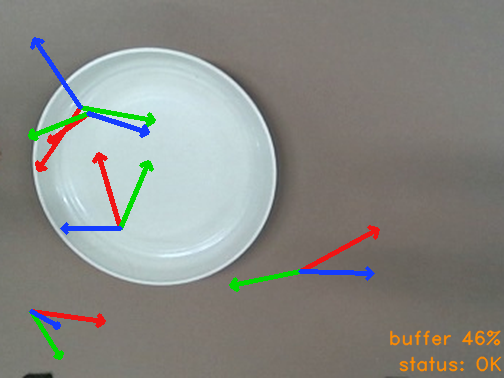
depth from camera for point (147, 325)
20.6 inches
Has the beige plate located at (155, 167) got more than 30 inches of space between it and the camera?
no
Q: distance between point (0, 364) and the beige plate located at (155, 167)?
10.2 inches
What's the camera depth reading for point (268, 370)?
20.9 inches
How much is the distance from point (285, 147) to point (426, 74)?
5.1 inches
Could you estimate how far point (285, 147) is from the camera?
18.5 inches
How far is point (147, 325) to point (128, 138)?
7.1 inches
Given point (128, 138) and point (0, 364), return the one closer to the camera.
point (128, 138)
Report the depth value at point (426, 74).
17.6 inches
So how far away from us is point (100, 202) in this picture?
19.2 inches
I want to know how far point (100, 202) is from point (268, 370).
8.7 inches
